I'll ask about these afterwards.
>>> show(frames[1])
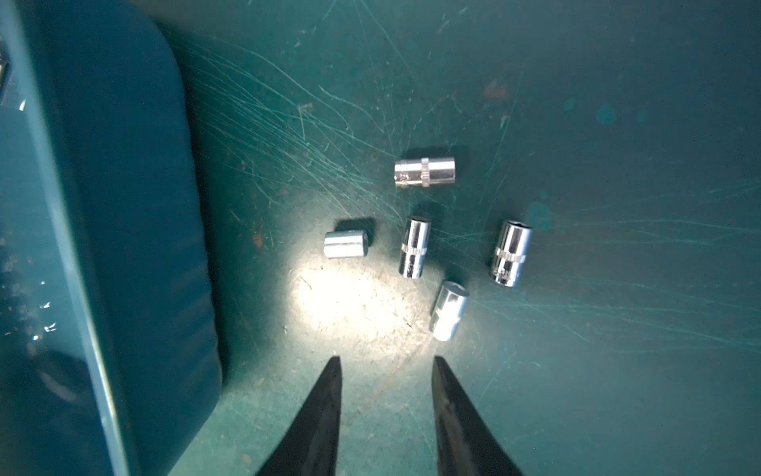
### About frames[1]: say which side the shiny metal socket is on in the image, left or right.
Right

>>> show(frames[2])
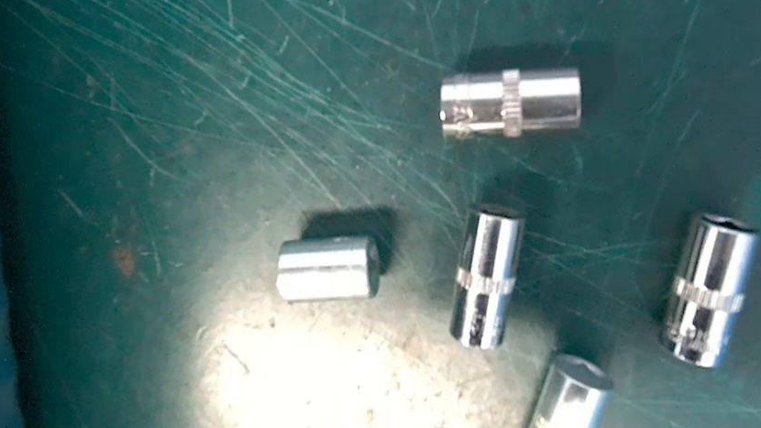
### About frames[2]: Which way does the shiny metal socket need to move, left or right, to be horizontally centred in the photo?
Left

